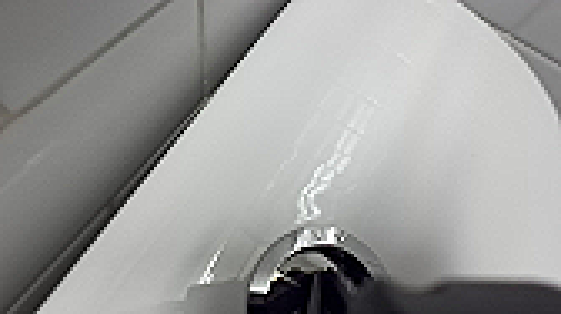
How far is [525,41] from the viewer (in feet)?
0.822

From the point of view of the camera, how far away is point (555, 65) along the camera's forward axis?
0.251 metres

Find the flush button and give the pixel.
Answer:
[312,265]

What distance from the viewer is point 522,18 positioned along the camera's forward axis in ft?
0.790

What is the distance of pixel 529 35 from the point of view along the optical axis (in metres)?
0.246
